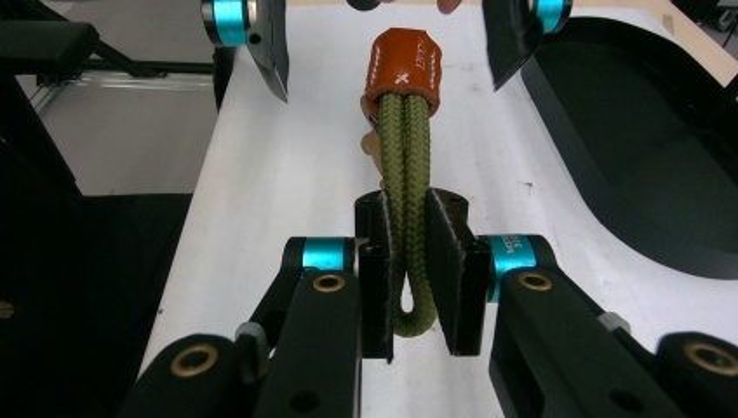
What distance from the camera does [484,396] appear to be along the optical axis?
0.669 ft

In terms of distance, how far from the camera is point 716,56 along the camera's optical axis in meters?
0.452

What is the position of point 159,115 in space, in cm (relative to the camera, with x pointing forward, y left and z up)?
(142.6, 79.3, 35.7)

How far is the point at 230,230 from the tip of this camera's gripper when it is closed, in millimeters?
188

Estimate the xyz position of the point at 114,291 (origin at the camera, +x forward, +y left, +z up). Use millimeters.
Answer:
(390, 264, -85)

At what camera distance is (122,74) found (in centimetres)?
158.1

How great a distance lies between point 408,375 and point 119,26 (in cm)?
224.6

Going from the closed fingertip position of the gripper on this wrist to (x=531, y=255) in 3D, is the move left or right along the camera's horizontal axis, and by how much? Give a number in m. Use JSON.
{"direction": "right", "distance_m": 0.024}

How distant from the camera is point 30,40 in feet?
1.407

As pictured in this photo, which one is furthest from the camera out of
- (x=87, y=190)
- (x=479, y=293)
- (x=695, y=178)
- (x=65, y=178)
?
(x=87, y=190)

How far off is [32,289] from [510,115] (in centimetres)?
45.6

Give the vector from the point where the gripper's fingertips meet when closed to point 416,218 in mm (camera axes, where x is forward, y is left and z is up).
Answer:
(-12, -4, 6)

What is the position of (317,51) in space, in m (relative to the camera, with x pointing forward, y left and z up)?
(0.411, 0.055, 0.173)

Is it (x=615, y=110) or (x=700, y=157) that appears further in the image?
(x=615, y=110)

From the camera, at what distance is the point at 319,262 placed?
7.9 centimetres

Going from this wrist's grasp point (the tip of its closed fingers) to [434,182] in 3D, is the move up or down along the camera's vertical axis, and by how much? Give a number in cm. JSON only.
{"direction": "up", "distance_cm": 3.0}

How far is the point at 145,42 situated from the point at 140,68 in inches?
11.08

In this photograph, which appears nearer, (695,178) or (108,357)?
(695,178)

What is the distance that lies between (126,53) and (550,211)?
6.504 feet

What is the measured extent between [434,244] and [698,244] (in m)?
0.232

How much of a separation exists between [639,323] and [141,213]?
0.492 m

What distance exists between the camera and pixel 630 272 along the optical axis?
252 millimetres

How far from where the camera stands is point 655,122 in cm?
34.7

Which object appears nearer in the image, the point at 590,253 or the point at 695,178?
the point at 590,253

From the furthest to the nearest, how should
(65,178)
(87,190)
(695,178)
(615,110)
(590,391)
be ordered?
(87,190) > (65,178) > (615,110) > (695,178) > (590,391)

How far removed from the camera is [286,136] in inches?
12.86

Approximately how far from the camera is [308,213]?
277 millimetres
